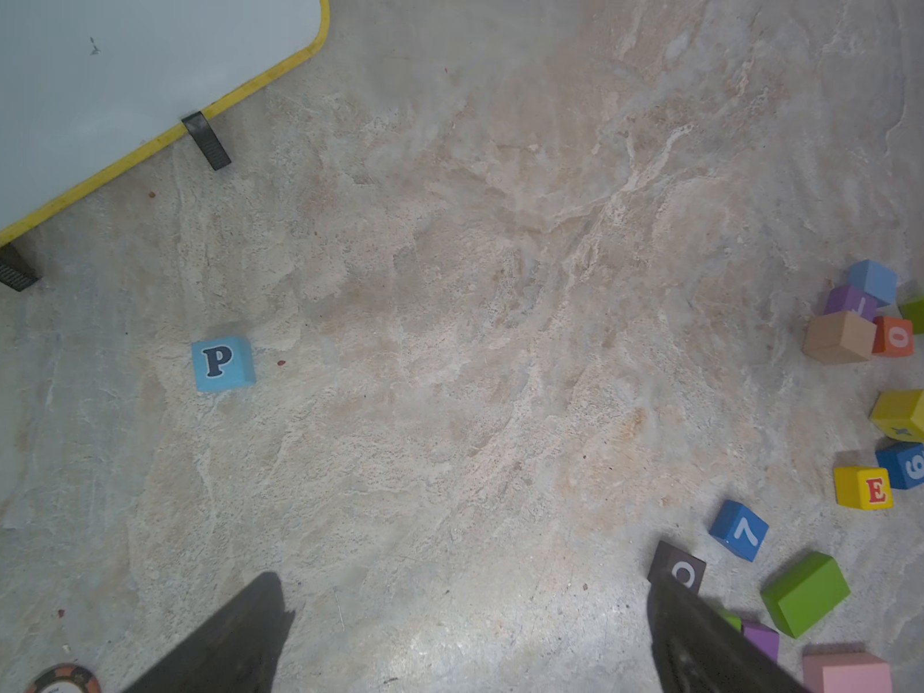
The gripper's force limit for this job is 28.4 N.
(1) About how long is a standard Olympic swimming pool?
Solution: An Olympic swimming pool is 50 metres long.
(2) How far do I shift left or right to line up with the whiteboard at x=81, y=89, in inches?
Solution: left by 8.4 inches
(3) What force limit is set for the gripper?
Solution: 28.4 N
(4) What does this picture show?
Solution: A view from above of a mottled stone-like surface with colourful blocks scattered on it, a white board with a yellow edge in one corner, and two dark gripper fingers at the bottom.
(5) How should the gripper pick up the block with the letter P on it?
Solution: Grip it gently by two opposite sides.
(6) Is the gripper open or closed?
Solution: The gripper is open, with its two fingers spread apart.
